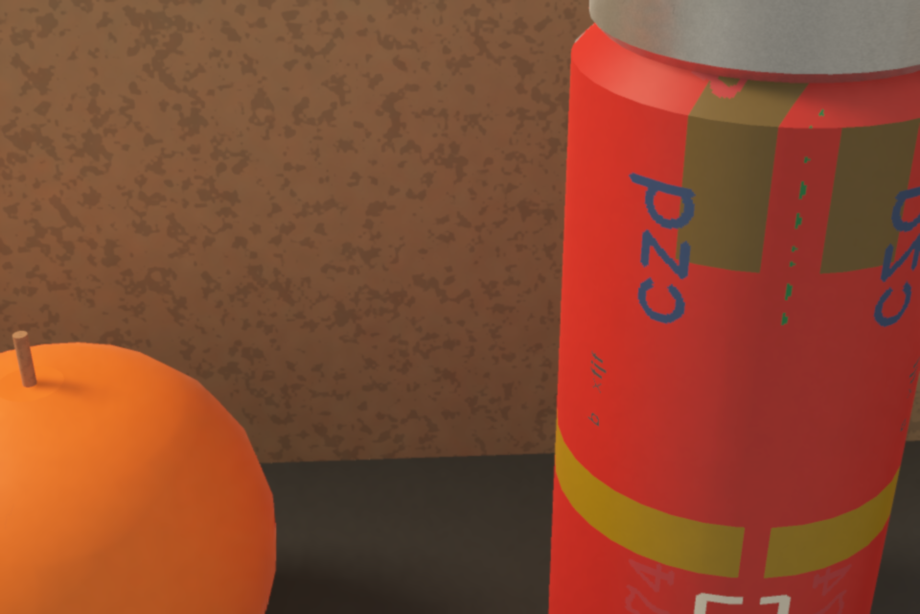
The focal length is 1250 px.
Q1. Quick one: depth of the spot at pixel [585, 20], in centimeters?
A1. around 27.6 cm

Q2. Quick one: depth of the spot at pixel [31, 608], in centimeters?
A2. around 20.2 cm

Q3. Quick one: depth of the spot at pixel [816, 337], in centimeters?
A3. around 19.2 cm

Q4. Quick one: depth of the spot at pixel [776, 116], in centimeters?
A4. around 17.6 cm

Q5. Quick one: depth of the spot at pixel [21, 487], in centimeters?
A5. around 20.6 cm

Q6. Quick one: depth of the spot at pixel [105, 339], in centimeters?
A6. around 30.8 cm

